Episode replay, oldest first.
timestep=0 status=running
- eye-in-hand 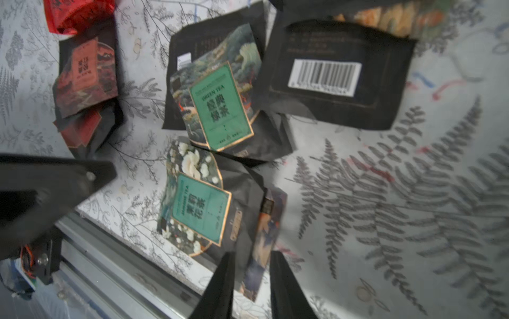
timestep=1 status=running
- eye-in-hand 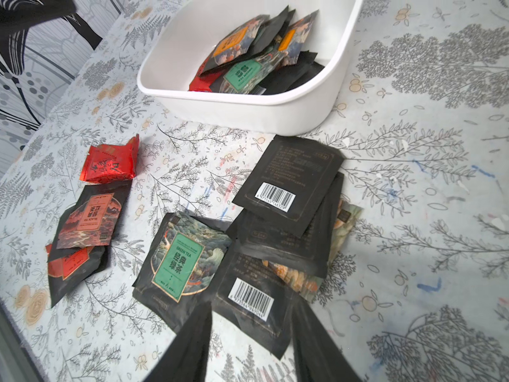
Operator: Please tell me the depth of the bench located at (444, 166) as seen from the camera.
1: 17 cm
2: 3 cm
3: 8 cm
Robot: 1: 17 cm
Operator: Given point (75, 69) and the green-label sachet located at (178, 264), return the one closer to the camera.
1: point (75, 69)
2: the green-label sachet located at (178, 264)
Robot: 2: the green-label sachet located at (178, 264)
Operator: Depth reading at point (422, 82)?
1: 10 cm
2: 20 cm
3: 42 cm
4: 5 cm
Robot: 2: 20 cm
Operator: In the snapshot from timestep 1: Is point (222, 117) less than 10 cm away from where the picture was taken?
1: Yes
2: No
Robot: 2: No
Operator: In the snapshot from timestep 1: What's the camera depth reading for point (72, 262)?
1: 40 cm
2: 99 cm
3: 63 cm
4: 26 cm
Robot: 4: 26 cm
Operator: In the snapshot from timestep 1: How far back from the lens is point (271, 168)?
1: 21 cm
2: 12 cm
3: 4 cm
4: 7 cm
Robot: 1: 21 cm
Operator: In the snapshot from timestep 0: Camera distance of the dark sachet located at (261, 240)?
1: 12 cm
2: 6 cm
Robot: 1: 12 cm
